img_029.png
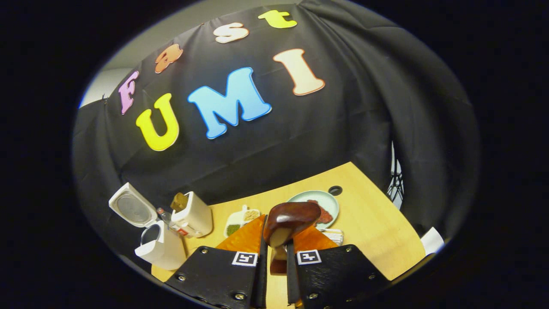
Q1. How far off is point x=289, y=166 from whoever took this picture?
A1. 71.2cm

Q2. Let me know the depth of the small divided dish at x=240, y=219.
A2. 50.5cm

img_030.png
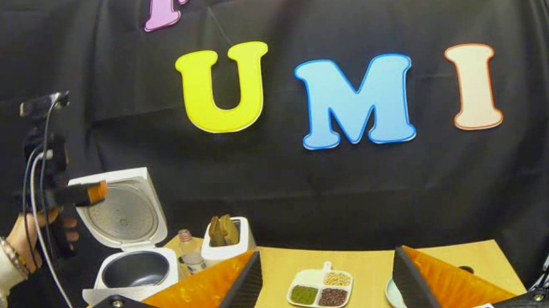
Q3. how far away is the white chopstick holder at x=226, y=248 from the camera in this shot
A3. 62.7cm

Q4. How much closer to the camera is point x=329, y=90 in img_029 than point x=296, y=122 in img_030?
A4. 26.0cm

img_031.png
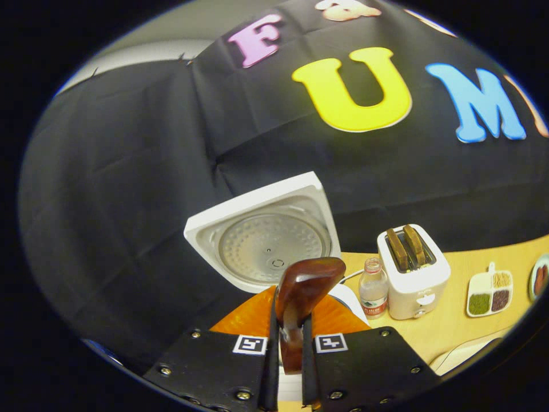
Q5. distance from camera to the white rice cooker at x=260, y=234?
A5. 28.6cm

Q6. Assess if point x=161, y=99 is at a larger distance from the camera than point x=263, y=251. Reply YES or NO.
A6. YES

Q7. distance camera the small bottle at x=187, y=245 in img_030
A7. 62.6cm

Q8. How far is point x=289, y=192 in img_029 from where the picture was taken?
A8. 58.2cm

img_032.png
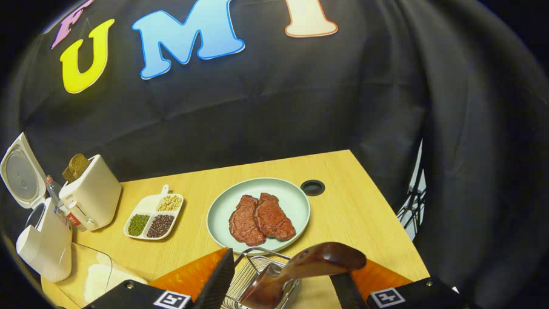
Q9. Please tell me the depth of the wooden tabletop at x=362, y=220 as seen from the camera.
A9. 32.7cm

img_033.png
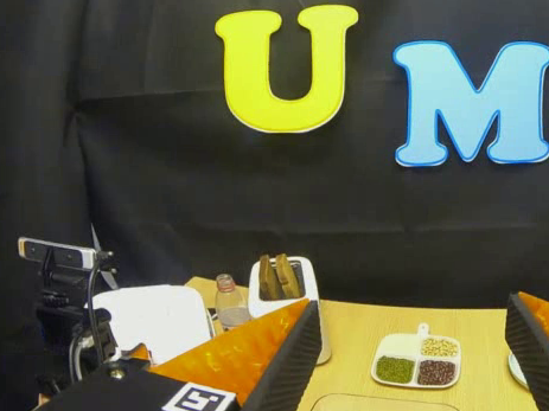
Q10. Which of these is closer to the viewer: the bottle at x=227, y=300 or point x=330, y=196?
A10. The bottle at x=227, y=300

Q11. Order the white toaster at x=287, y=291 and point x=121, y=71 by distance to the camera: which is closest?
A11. The white toaster at x=287, y=291

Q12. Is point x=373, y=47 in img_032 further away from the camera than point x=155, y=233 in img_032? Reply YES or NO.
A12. YES

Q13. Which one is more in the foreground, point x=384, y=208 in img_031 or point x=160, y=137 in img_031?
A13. Point x=384, y=208 in img_031

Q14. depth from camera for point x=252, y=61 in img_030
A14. 79.9cm

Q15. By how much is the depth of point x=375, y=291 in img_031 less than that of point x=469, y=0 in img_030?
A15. 29.4cm

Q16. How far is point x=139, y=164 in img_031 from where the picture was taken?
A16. 70.9cm

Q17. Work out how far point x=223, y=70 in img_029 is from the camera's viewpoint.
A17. 50.5cm

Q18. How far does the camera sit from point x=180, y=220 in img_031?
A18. 77.5cm

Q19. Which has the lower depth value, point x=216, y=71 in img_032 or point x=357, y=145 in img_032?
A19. Point x=216, y=71 in img_032

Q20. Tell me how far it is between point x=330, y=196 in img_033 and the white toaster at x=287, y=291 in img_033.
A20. 30.0cm

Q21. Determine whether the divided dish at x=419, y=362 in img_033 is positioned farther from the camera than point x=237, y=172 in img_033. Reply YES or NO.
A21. NO

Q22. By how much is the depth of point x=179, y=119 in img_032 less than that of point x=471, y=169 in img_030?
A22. 11.7cm

